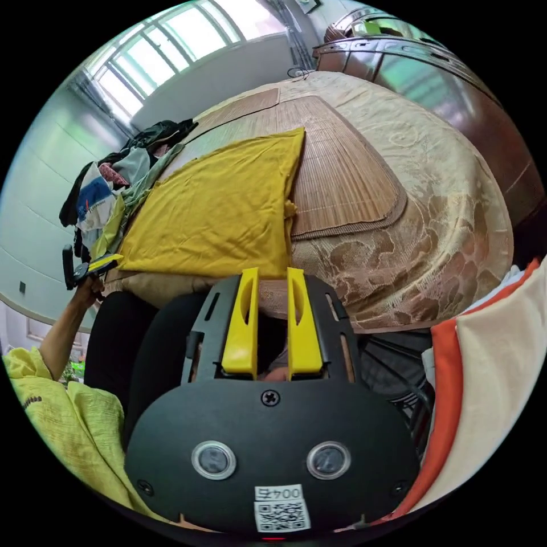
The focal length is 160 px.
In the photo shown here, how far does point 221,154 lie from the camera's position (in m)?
0.403

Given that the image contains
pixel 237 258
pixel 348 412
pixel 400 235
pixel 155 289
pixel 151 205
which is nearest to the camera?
pixel 348 412

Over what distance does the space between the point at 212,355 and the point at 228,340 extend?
1.1 cm

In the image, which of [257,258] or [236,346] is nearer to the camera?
[236,346]

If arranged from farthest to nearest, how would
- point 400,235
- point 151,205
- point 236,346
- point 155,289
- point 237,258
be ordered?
point 151,205, point 155,289, point 237,258, point 400,235, point 236,346

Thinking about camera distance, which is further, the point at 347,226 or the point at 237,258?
the point at 237,258

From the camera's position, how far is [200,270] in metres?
0.269

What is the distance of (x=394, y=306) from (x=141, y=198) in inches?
39.01

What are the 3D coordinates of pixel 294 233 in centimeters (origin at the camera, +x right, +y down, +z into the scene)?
(3.1, -6.5, 22.8)

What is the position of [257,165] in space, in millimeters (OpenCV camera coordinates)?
(-39, -258, 313)

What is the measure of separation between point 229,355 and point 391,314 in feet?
0.756

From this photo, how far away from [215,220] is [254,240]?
11.2 centimetres

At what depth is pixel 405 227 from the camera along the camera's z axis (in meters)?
0.173

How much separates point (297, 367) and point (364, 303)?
0.216 m

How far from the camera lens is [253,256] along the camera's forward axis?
244 mm

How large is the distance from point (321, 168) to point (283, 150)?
0.373ft

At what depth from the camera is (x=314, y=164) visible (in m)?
0.269

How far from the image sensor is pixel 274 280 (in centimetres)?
23.6

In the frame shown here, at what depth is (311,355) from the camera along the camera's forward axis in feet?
0.210

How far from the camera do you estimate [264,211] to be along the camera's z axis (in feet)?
0.825

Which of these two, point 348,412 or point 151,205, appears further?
point 151,205

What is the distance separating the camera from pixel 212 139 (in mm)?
523

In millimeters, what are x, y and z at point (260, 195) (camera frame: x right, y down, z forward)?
(-26, -152, 269)
